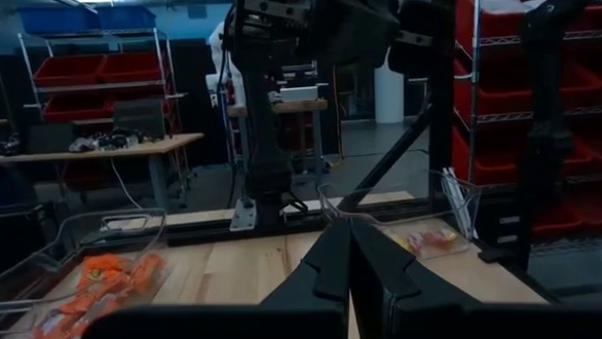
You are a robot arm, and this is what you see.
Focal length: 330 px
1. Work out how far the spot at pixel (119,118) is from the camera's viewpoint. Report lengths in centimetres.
Approx. 301.9 cm
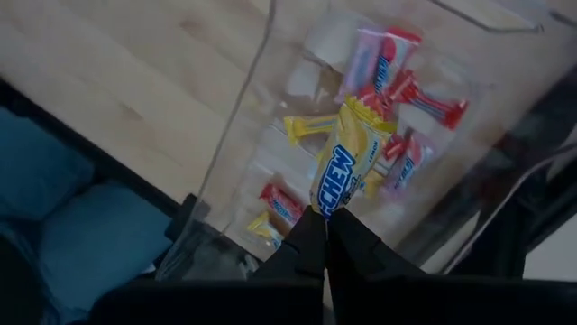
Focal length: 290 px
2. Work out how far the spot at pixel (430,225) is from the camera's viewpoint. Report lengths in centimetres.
Approx. 25.9 cm
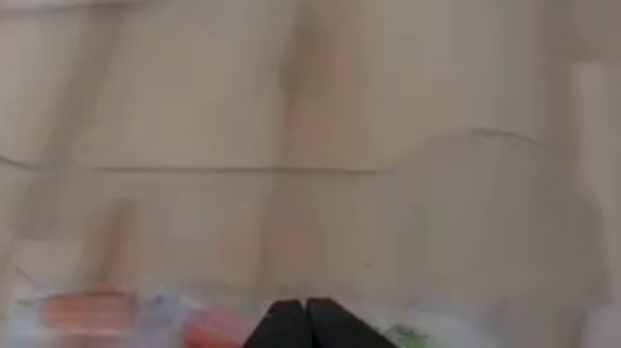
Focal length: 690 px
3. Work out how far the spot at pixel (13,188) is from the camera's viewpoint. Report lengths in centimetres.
Approx. 36.9 cm
